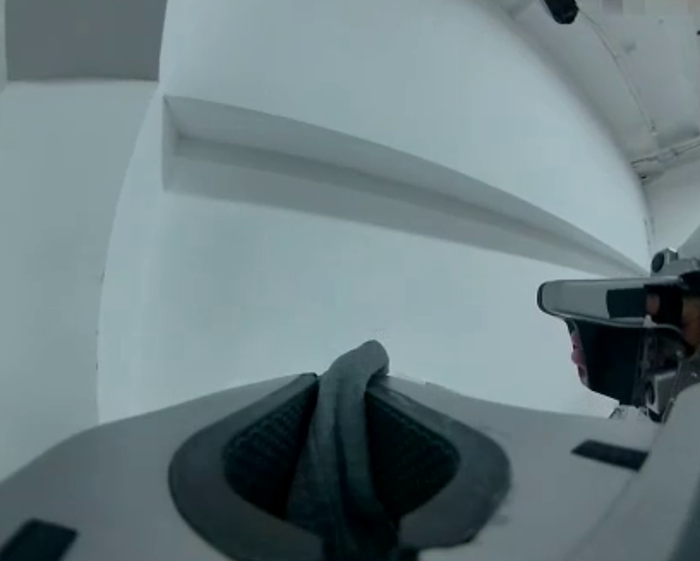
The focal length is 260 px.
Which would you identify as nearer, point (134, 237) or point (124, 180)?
point (124, 180)

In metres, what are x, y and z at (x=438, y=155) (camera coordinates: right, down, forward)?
(0.230, -0.315, 0.601)

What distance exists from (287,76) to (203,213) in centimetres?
35.5

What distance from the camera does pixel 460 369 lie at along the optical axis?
804 millimetres

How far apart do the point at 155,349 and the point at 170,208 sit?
307 mm

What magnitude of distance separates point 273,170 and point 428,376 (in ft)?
2.33

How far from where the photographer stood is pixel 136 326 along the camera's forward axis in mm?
416

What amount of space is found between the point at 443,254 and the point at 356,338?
0.38m

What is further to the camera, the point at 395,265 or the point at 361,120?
the point at 395,265

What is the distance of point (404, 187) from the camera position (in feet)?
2.41

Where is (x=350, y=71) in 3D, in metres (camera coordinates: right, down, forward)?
(0.011, -0.501, 0.508)

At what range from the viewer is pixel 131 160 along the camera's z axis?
0.30 meters

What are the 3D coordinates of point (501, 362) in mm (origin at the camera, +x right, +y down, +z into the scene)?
(569, 316, 901)

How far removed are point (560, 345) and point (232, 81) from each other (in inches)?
65.13

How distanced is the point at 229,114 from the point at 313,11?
0.42 m

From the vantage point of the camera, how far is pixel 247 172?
21.57 inches

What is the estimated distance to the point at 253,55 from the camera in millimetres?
408

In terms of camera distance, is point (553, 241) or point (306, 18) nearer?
point (306, 18)

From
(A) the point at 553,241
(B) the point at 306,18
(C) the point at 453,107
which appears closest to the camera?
(B) the point at 306,18

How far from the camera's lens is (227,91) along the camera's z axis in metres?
0.39

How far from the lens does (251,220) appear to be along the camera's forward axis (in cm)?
55.2

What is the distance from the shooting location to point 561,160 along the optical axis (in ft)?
3.21

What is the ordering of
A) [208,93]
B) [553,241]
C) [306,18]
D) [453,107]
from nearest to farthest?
[208,93] → [306,18] → [453,107] → [553,241]
